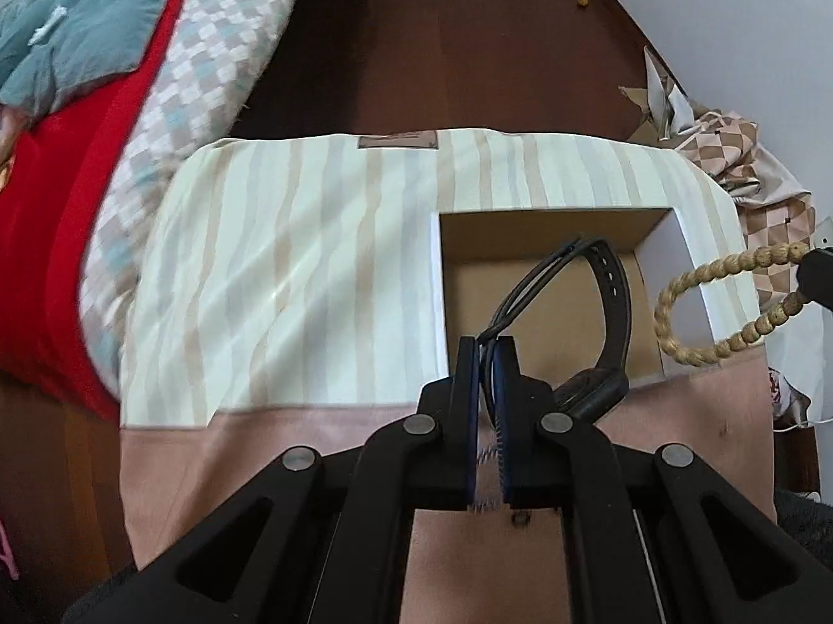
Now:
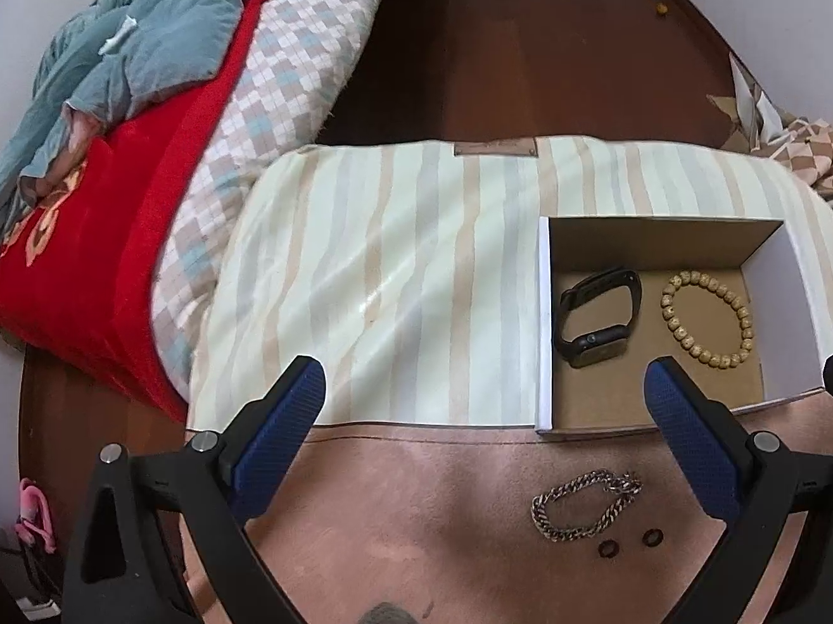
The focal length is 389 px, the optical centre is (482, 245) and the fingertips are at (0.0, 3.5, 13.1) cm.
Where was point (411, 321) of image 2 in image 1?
[318, 307]
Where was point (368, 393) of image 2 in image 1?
[282, 377]
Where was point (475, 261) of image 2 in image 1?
[375, 248]
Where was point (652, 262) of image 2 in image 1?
[546, 248]
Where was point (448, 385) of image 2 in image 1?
[355, 366]
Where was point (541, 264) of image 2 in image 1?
[433, 255]
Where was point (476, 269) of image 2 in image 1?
[377, 256]
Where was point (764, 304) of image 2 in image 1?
[656, 286]
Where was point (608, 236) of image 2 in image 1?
[499, 225]
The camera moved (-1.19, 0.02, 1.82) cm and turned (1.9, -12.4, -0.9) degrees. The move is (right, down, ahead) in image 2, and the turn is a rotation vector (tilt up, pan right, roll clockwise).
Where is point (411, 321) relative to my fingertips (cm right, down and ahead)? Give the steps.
Match in image 1: (318, 307)
Lens distortion: small
With the camera's turn undone = (318, 307) rotated by (-1.9, 12.4, 0.9) degrees = (409, 314)
Shift in y = 314 - 321 = -7 px, too small to triangulate
Estimated depth ~ 24.7 cm
Right of the camera ~ -4.7 cm
Down from the camera ~ 5.0 cm
From the fingertips = (right, down, depth) - fingertips = (-4.7, 5.0, 24.7) - (0.0, 3.5, 13.1) = (-4.7, 1.5, 11.6) cm
Between the fingers? no
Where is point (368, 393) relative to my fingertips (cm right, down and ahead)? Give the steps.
Match in image 1: (282, 377)
Lens distortion: too large to triangulate
Estimated depth ~ 22.8 cm
Right of the camera ~ -7.3 cm
Down from the camera ~ 9.5 cm
From the fingertips = (right, down, depth) - fingertips = (-7.3, 9.5, 22.8) - (0.0, 3.5, 13.1) = (-7.3, 6.0, 9.7) cm
Between the fingers? no
